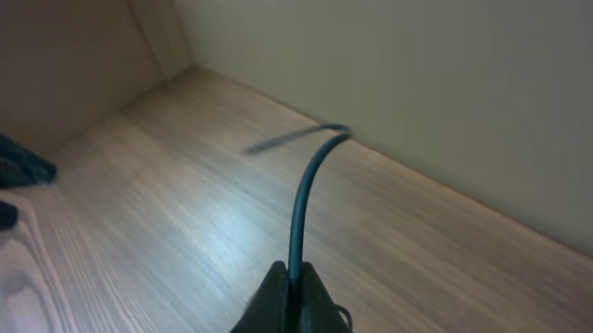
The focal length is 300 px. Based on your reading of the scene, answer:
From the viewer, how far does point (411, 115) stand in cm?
52.8

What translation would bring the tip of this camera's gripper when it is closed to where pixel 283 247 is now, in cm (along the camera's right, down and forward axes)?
(-1.6, 10.5, 42.2)

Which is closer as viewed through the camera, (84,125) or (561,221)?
(561,221)

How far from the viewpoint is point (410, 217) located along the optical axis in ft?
1.731

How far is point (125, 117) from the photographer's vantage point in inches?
31.54

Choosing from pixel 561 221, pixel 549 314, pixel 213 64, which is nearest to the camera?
pixel 549 314

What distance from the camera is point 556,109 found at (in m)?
0.371

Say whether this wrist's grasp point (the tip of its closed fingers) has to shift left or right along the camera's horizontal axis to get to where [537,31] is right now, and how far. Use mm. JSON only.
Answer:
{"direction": "right", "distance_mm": 276}

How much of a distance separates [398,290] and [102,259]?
0.510 metres

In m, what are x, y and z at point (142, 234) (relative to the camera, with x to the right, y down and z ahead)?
(-0.283, 0.129, 0.560)

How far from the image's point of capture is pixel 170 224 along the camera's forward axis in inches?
22.41

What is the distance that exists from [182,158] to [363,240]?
430 millimetres

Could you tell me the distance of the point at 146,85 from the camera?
85.9cm

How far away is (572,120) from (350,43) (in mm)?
327

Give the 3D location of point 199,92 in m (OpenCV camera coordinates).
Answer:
(-0.263, -0.208, 0.843)

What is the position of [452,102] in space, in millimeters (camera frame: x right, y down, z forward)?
(245, -98, 460)

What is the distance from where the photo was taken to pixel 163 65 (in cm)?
86.8

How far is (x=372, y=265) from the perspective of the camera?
1.575ft

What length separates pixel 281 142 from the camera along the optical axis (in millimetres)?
680

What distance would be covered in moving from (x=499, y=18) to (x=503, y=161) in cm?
21.9

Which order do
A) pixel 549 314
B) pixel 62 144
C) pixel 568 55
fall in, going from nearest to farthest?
1. pixel 568 55
2. pixel 549 314
3. pixel 62 144

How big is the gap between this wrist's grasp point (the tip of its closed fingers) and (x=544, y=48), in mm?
416

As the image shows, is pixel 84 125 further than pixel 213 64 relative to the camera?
No

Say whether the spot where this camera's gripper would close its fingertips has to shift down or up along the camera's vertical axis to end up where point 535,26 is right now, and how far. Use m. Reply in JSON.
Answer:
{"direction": "up", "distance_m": 0.192}

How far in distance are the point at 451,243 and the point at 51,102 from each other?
90.1 centimetres

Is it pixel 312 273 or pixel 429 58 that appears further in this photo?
pixel 429 58

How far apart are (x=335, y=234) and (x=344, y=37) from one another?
34.3cm
